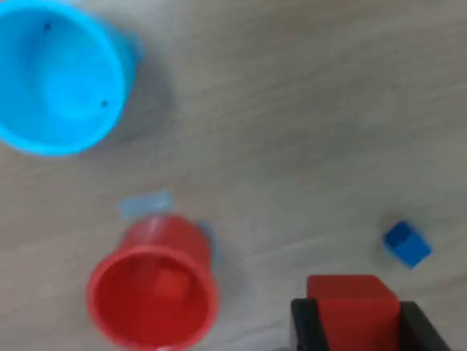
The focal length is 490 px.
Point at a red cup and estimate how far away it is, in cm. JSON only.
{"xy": [153, 303], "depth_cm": 42.0}
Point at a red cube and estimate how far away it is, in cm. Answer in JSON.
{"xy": [353, 307], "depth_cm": 14.1}
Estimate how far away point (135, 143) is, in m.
0.396
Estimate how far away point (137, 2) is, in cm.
36.1
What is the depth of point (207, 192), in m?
0.412
